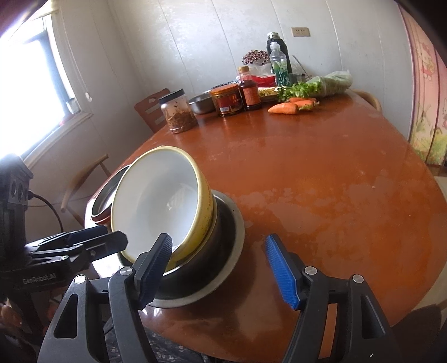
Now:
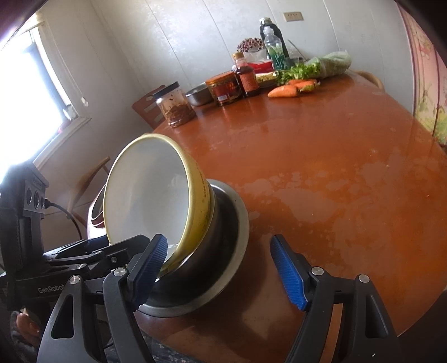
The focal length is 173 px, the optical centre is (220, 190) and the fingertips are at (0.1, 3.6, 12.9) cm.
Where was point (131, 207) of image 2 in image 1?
[138, 209]
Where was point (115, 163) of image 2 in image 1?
[129, 168]
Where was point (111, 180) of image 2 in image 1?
[123, 184]
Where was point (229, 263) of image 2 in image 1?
[226, 263]
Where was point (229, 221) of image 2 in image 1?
[227, 227]
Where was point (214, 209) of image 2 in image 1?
[216, 217]
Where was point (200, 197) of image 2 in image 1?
[205, 205]
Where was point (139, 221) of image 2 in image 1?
[144, 222]
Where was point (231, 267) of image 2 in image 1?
[229, 265]
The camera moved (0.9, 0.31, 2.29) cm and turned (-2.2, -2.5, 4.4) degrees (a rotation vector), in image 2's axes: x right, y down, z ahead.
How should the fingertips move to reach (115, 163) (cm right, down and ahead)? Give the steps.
In image 1: (129, 168)
Lens distortion: too large to triangulate
Depth ≈ 14.9 cm
Right of the camera ≈ -10.5 cm
Down from the camera ≈ -2.8 cm
From the fingertips = (right, down, depth) − fingertips = (-10.5, -2.8, 14.9) − (0.1, 3.6, 12.9) = (-10.6, -6.4, 2.0) cm
Between the fingers? no
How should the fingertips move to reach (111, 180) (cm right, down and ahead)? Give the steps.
In image 1: (123, 184)
Lens distortion: too large to triangulate
Depth ≈ 15.1 cm
Right of the camera ≈ -11.1 cm
Down from the camera ≈ -1.0 cm
From the fingertips = (right, down, depth) − fingertips = (-11.1, -1.0, 15.1) − (0.1, 3.6, 12.9) = (-11.2, -4.6, 2.2) cm
Between the fingers? no
